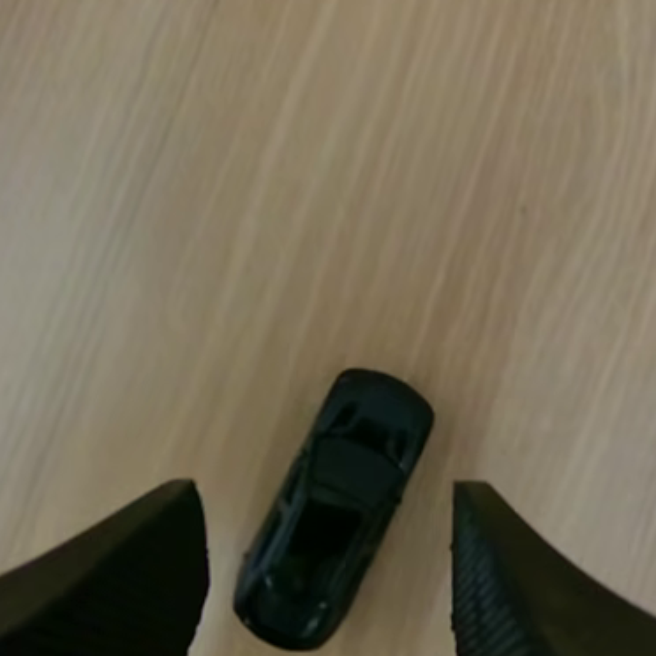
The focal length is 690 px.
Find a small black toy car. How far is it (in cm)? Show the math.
Position in the image: (309, 556)
Edges: (267, 641), (397, 381)
Apparent span = sqrt((397 - 267)^2 + (641 - 381)^2) = 291 px
Actual span ≈ 7.0 cm
Depth = focal length * actual span / apparent span = 690 * 7.0 / 291 = 16.6 cm
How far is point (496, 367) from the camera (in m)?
0.184
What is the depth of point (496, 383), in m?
0.183
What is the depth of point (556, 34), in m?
0.192
